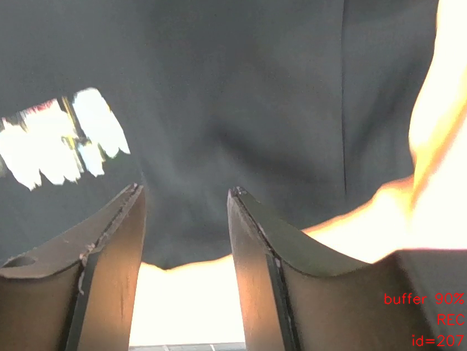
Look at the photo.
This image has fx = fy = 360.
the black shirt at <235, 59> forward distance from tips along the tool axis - 0.15 meters
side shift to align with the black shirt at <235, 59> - right: 0.04 meters
